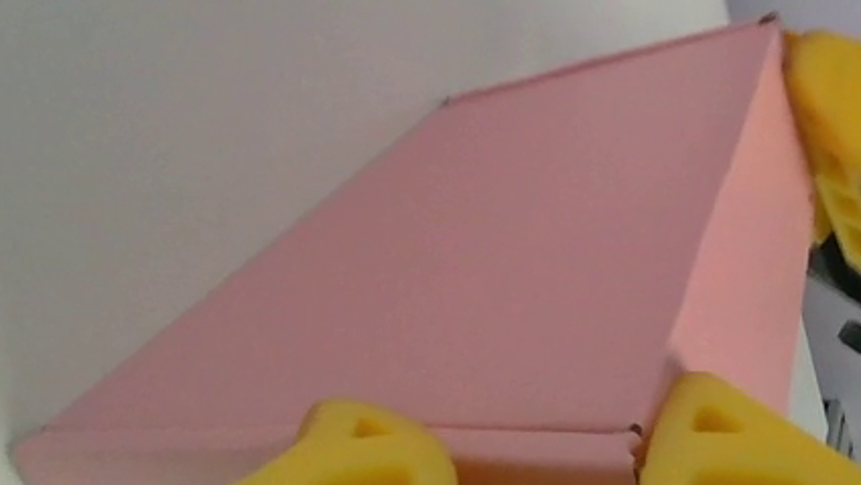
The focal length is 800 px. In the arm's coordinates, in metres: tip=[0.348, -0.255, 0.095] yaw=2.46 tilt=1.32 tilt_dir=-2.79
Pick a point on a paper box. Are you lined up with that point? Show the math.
Paper box: pixel (496, 244)
Going straight down, the gripper lands at: (566, 437)
Error right in the image ≈ 0.013 m, after correcting for the viewing angle (in raw pixels, the point is left of the landing spot)
Error up in the image ≈ 0.033 m
Image right, in the arm's axes = (cos(yaw), sin(yaw)) = (cos(2.46), sin(2.46)) = (-0.777, 0.630)
Image up, in the arm's axes = (-sin(yaw), cos(yaw)) = (-0.630, -0.777)
Move = error right * image right + error up * image up = 0.013 * (-0.777, 0.630) + 0.033 * (-0.630, -0.777) = (-0.031, -0.017) m
Goal = tip + move = (0.348, -0.255) + (-0.031, -0.017) = (0.317, -0.272) m
Length of the move = sqrt((-0.031)^2 + (-0.017)^2) = 0.035 m
Lined up (within 0.02 m)? 0.035 >= 0.02, so no
